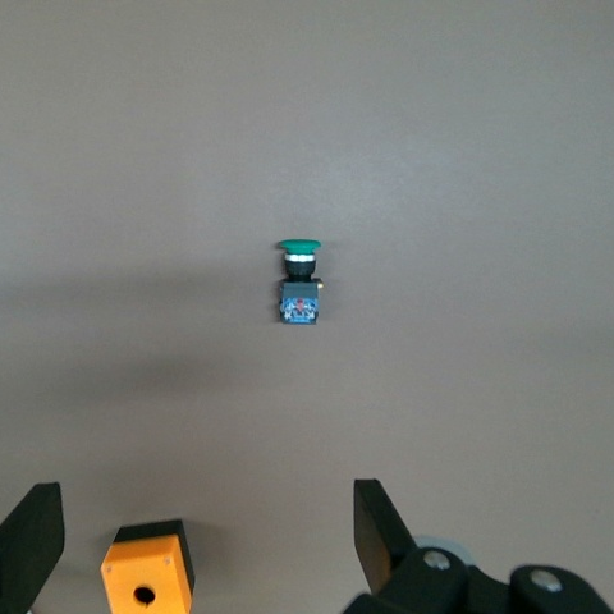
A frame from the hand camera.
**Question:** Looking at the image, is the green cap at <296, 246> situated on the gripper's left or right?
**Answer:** right

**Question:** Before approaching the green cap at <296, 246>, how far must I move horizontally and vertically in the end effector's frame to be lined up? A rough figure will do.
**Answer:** right by 3 inches / up by 3 inches

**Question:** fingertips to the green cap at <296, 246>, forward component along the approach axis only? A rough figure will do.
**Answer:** 12 inches

